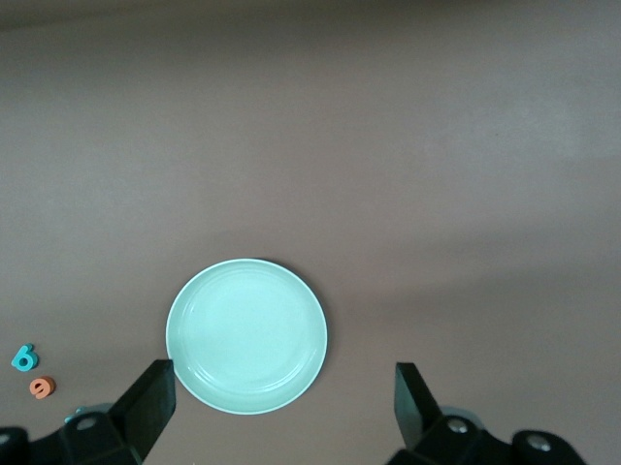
(1) Estimate the camera's range to the spot at pixel (604, 219).
Solution: roughly 48.6 centimetres
(2) So how far away from us is the spot at pixel (239, 106) in this picture?
Solution: roughly 46.6 centimetres
(3) How far back from the lens is the spot at pixel (93, 33)?
Solution: roughly 45.6 centimetres
(4) How far is the spot at pixel (246, 418) from where the picture was taken?
Solution: roughly 49.9 centimetres
(5) I want to know how far the spot at pixel (342, 267) is from the camera.
Solution: roughly 48.4 centimetres
(6) Estimate the camera's range to the spot at pixel (494, 150).
Solution: roughly 47.6 centimetres
